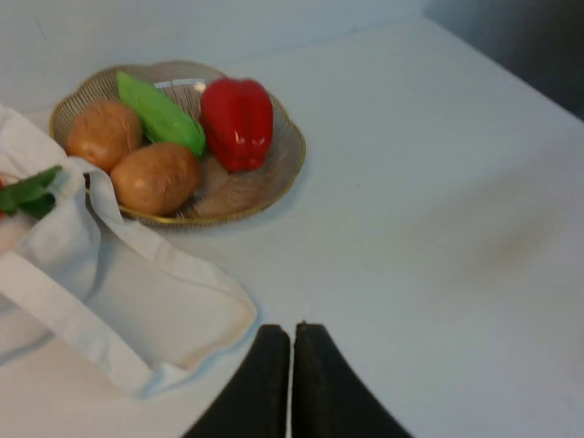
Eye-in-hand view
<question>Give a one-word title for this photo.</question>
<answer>Vegetables</answer>
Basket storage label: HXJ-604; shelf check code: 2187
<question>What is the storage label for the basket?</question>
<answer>The basket's storage label is HXJ-604.</answer>
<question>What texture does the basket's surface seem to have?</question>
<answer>A woven texture</answer>
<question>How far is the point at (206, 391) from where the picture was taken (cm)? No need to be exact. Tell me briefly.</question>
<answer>Its depth is about 41 centimeters.</answer>
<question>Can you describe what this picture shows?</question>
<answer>A basket holding a red pepper, a green vegetable and two brown, rounded items sits on a pale table beside a white cloth bag, with a dark gripper at the bottom edge.</answer>
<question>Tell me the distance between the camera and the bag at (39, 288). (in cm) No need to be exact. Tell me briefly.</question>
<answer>Roughly 34 centimeters.</answer>
